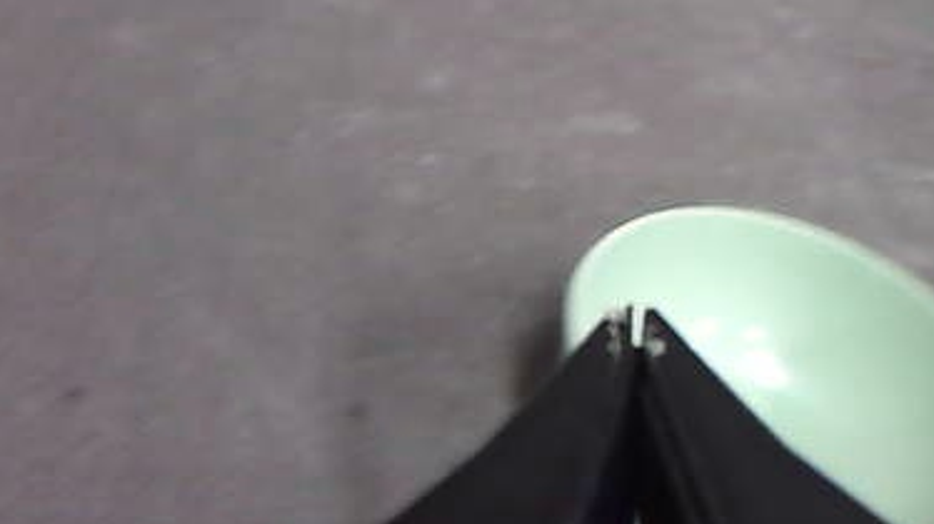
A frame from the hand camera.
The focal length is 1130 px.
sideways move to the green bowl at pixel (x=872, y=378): right 3in
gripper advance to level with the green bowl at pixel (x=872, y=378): 8in
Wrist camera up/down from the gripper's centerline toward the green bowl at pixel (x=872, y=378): down
